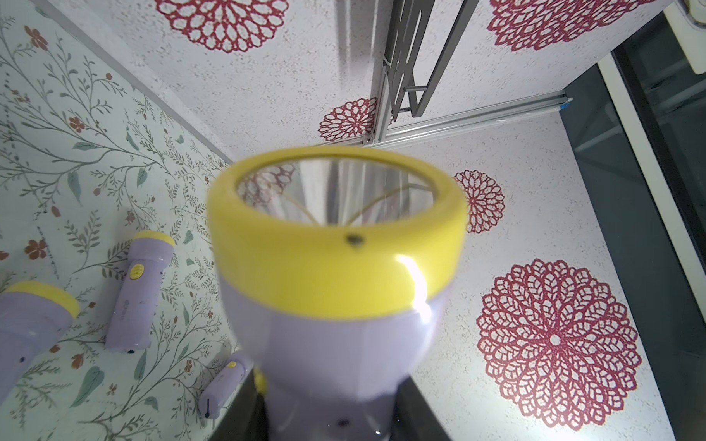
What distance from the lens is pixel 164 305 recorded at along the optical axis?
325 millimetres

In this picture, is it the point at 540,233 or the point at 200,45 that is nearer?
the point at 200,45

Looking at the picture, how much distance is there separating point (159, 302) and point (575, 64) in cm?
91.4

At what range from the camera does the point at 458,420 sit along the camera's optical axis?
0.674m

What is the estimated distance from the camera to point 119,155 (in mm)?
292

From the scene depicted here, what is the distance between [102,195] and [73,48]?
0.503 feet

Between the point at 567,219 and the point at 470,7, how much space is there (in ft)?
2.236

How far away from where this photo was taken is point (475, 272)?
2.359ft

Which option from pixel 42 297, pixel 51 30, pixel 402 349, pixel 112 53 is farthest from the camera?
pixel 112 53

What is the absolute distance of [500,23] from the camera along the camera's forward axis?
0.457 metres

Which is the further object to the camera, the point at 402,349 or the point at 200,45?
the point at 200,45

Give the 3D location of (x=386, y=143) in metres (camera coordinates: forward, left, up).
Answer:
(0.749, -0.091, 0.205)

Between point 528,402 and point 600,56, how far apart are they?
0.764 metres

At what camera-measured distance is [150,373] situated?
28.6 centimetres

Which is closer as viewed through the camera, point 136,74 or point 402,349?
point 402,349

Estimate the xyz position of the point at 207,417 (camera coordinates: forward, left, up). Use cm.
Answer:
(35.7, 20.6, -26.2)

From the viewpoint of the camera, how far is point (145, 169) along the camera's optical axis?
1.088 ft

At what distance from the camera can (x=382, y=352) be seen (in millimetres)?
58

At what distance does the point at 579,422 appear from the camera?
0.668 m

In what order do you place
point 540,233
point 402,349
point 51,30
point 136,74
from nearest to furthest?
1. point 402,349
2. point 51,30
3. point 136,74
4. point 540,233

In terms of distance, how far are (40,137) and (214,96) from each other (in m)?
0.285

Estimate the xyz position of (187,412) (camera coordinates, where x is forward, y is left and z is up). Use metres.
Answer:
(0.333, 0.221, -0.240)

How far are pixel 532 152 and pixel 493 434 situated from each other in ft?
2.245
